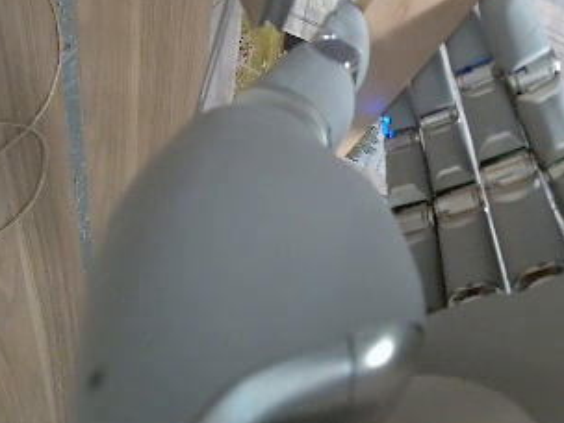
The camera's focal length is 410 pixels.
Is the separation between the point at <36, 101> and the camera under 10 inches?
No
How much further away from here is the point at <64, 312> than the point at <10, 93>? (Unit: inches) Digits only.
8.1
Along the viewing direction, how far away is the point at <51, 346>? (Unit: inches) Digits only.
24.0
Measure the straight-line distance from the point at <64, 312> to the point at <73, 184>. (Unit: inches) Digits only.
6.7
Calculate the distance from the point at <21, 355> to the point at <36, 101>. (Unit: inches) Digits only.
11.0
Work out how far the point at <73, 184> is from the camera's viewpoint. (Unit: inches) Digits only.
20.5
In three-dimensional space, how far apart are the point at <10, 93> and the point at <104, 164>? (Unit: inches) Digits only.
6.4
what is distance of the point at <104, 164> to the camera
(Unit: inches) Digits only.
21.9
